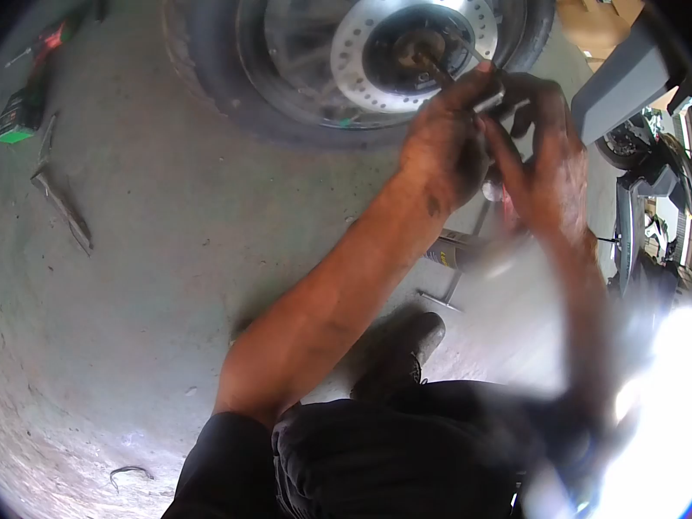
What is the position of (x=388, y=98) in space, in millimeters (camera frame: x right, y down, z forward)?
(47, -174, 247)

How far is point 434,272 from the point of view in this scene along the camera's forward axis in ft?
2.028

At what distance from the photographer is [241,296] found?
421mm

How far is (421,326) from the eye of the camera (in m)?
0.563

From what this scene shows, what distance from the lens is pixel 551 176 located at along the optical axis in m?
0.132

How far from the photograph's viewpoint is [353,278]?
190 mm

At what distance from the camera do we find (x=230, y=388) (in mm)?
190

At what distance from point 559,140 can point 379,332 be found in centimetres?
52.4

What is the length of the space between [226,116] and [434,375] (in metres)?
0.791

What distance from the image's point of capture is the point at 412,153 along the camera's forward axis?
0.570 ft

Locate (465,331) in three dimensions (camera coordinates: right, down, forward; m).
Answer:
(0.344, 0.203, 0.690)

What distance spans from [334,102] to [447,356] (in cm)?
70.7

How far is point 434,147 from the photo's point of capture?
163 millimetres

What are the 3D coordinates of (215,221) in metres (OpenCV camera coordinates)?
(-0.203, -0.061, 0.375)

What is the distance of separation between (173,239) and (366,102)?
1.103 feet

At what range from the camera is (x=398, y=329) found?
0.569 meters
